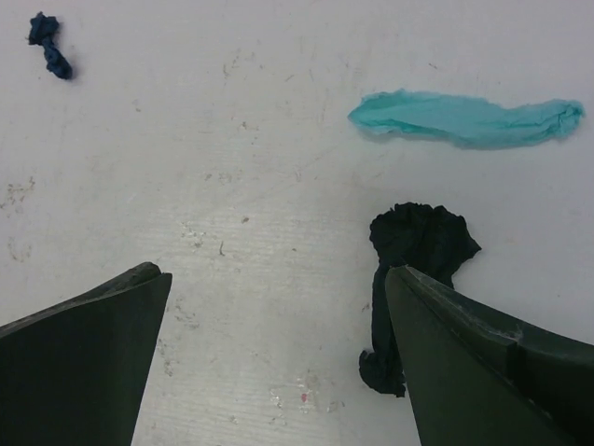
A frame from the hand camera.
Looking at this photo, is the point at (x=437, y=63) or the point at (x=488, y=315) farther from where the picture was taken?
The point at (x=437, y=63).
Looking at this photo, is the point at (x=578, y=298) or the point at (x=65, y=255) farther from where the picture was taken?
The point at (x=65, y=255).
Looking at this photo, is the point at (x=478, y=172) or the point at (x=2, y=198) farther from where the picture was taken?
The point at (x=2, y=198).
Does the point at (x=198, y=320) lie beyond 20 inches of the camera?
No.
